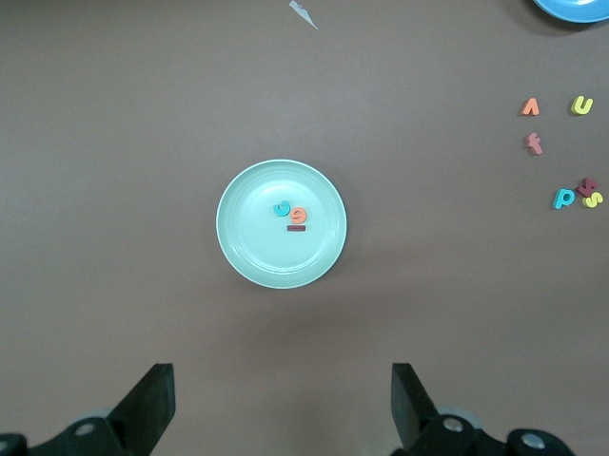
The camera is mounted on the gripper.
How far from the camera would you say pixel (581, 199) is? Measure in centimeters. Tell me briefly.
From where the picture was taken, pixel (581, 199) is about 56.8 cm away.
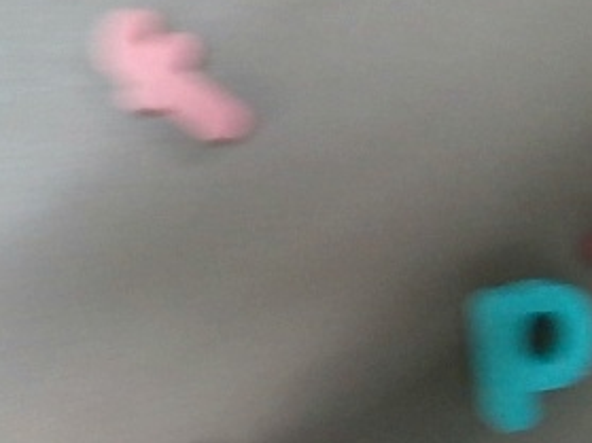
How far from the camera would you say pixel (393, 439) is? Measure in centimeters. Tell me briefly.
From where the picture was taken, pixel (393, 439) is about 18.9 cm away.
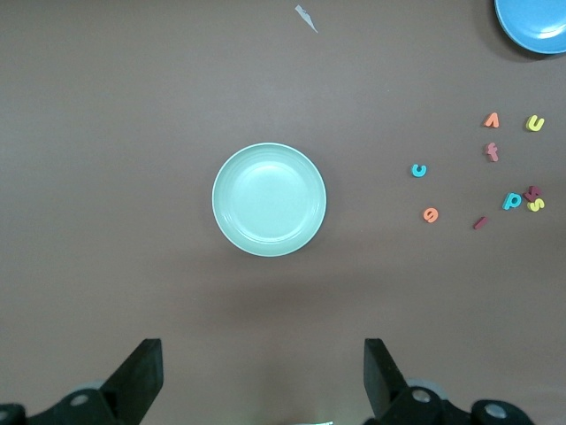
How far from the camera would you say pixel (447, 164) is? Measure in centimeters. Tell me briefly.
From where the picture was taken, pixel (447, 164) is about 60.8 cm away.
